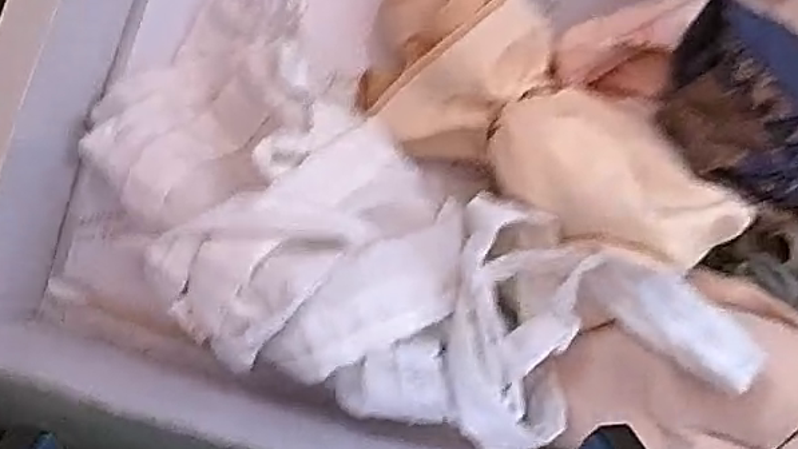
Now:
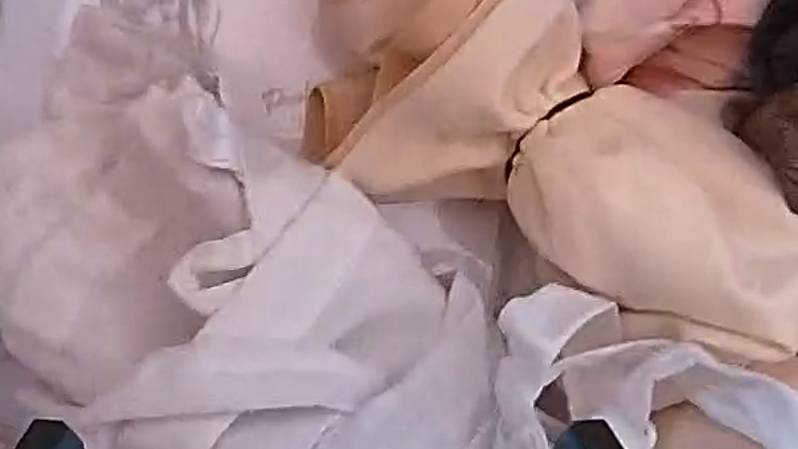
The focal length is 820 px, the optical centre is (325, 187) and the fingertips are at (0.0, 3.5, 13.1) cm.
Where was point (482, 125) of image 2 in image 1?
[474, 94]
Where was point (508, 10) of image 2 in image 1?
[499, 16]
